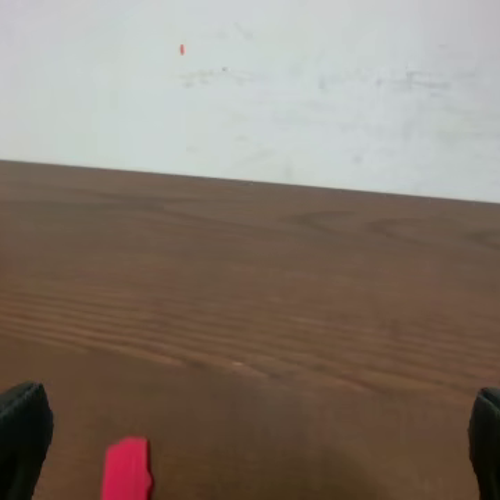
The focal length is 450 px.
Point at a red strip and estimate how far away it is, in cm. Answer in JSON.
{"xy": [128, 478], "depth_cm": 24.8}
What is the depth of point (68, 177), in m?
0.631
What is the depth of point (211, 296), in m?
0.404
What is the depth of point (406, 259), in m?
0.466
